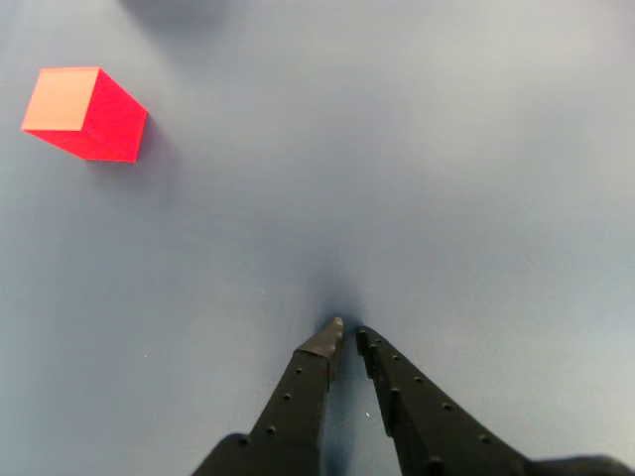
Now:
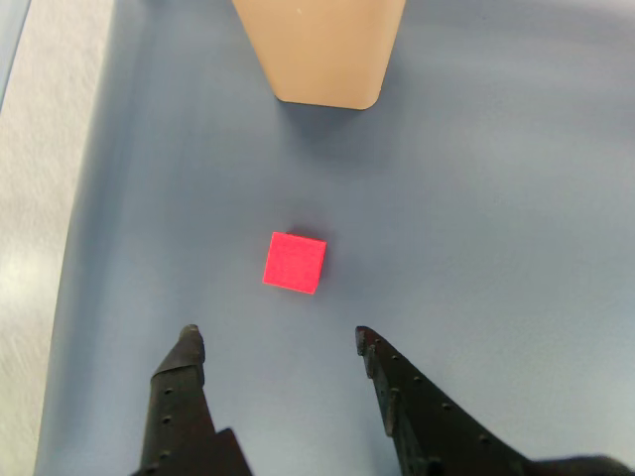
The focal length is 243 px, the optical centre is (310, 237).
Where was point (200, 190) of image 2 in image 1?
out of view
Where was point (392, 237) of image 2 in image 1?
[245, 73]
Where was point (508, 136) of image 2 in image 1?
out of view
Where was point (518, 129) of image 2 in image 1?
out of view
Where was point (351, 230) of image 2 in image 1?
[184, 71]
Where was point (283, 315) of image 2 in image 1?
[92, 209]
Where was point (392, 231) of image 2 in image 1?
[243, 65]
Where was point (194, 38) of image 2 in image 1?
out of view
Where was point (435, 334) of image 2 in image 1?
[321, 207]
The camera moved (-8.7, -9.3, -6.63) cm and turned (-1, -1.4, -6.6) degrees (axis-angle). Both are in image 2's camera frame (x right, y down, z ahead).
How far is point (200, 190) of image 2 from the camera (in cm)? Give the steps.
In image 1: out of view, so can't triangulate
Depth by eye: about 20.3 cm
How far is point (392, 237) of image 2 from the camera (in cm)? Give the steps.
In image 1: (245, 73)
Lens distortion: small
With the camera's turn undone = (245, 73) rotated by (1, 1.4, 6.6) degrees = (270, 62)
Parallax in y = 62 - 237 = -175 px
Pixels from centre = 62 - 237 = -175 px
Depth = (focal length * move down - pixels from centre * move ahead) / parallax = (243 * (-9.3) - (-175) * (-6.63)) / (-175) = (-2259.9 - 1160.25) / (-175) = -3420.15 / (-175) = 19.5 cm
